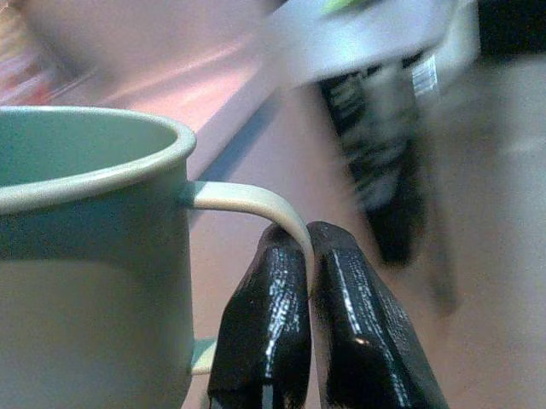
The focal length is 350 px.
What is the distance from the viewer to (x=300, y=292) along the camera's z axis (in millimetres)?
64

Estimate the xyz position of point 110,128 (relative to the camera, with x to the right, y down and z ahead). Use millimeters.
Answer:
(-58, -27, 124)

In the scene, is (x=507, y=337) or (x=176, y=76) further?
(x=507, y=337)

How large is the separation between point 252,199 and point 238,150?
13.66 inches

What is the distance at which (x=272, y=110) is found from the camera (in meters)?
0.472

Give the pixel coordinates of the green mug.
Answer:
[85, 256]

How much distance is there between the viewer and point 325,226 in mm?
91

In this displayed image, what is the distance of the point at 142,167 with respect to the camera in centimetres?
7.0

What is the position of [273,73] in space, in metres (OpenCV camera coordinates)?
(-0.001, -0.174, 0.463)

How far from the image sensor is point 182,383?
0.108 metres

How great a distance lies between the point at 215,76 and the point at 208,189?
1.380 ft

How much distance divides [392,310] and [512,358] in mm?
979

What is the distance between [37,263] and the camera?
0.066 metres

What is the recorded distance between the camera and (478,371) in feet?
2.677

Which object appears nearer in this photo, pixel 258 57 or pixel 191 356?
pixel 191 356

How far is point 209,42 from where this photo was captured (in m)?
0.446

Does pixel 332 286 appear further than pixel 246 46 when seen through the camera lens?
No
